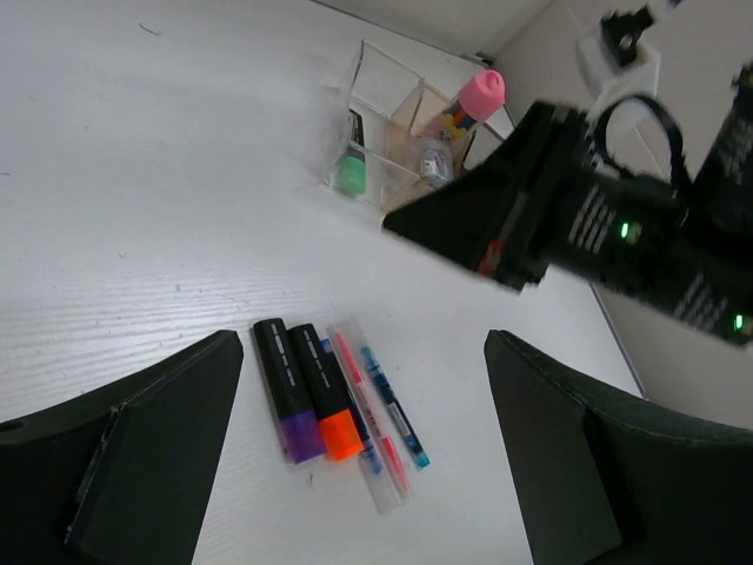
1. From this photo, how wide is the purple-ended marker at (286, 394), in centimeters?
2.3 centimeters
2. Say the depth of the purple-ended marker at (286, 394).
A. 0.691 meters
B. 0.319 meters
B.
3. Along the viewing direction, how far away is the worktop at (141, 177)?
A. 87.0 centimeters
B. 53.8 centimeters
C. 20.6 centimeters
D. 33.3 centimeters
D.
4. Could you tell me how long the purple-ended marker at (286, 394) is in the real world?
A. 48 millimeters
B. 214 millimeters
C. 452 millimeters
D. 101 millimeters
D.
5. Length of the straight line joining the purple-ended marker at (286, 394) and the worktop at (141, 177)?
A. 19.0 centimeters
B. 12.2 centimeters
A.
